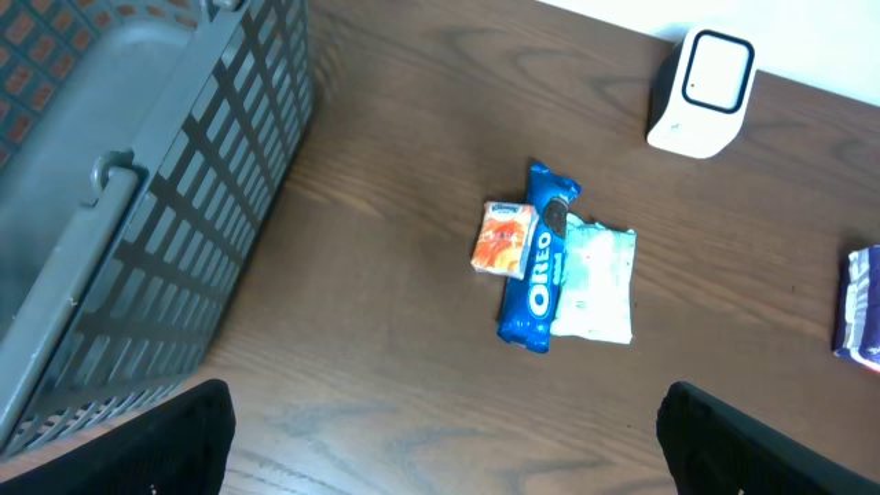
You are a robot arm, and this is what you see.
Checking alignment with the pale green packet: does the arm go left or right?
Answer: Right.
Need the left-right offset of the blue cookie pack at column 530, row 293 wrt the fingertips.
Answer: Right by 3.4 inches.
Estimate depth: the pale green packet.
Answer: 17.8 inches.
Tell me how much farther the gripper must advance to line up with the blue cookie pack at column 530, row 293.
Answer: 11.9 inches.
